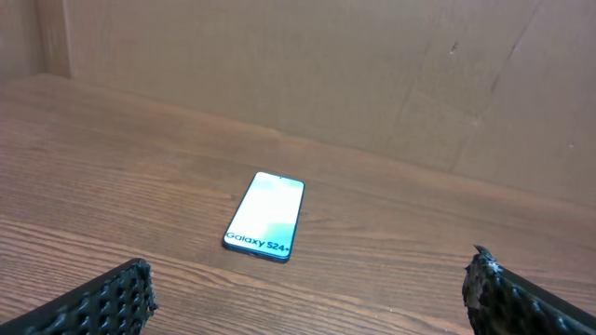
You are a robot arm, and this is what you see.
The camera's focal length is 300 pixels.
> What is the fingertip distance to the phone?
Something like 0.253 m.
